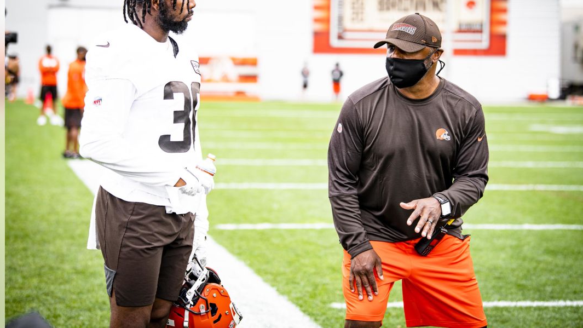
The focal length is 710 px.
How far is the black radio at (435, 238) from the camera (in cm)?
351.6
